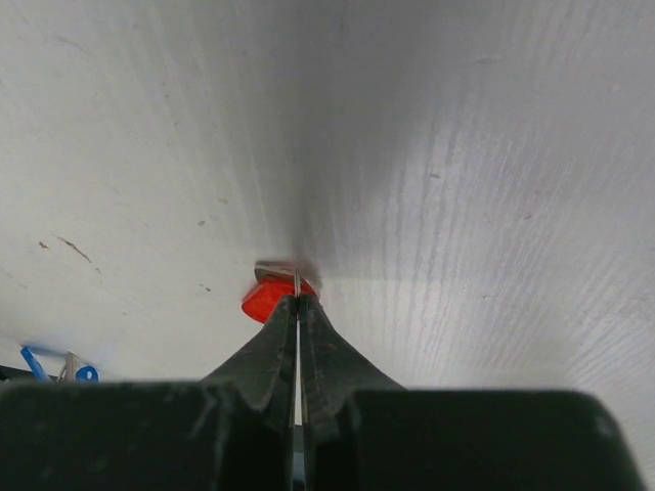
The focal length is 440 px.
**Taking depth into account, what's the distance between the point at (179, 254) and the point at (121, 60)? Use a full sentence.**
The real-world distance between the point at (179, 254) and the point at (121, 60) is approximately 3.2 in.

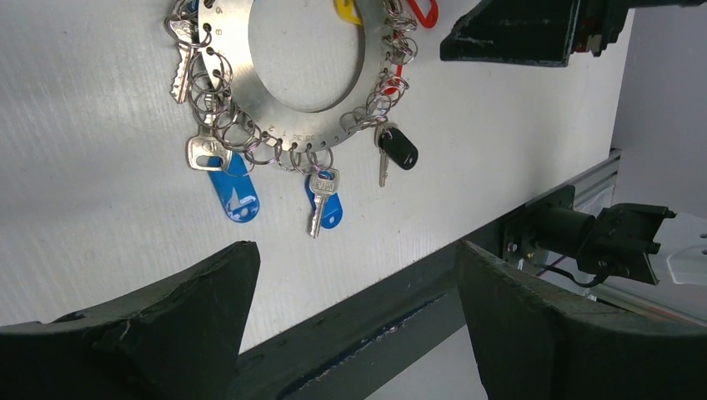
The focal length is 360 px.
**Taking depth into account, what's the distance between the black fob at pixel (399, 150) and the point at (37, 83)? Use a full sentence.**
The real-world distance between the black fob at pixel (399, 150) and the point at (37, 83) is approximately 8.8 in.

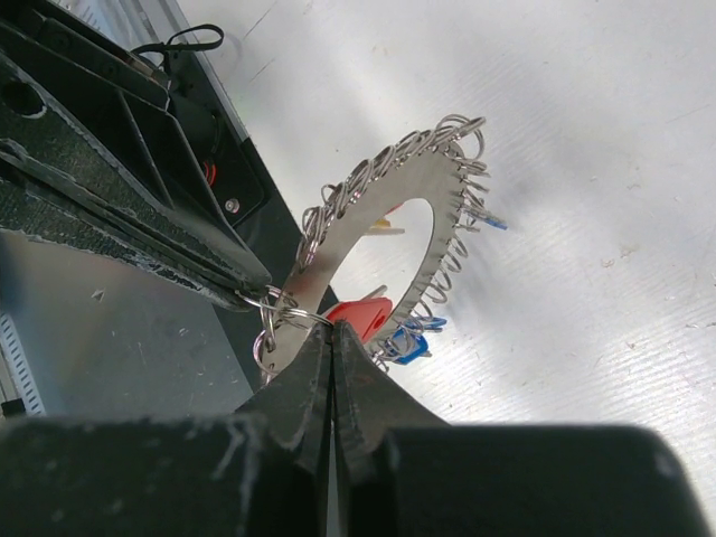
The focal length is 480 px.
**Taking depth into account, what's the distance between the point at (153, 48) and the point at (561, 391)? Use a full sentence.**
The real-world distance between the point at (153, 48) and the point at (561, 391) is approximately 19.4 in.

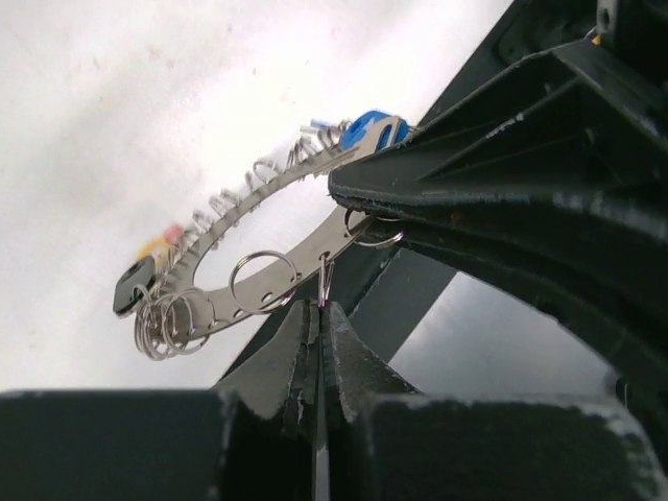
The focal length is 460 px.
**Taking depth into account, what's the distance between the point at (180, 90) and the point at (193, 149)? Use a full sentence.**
The real-world distance between the point at (180, 90) and the point at (193, 149) is approximately 1.8 in.

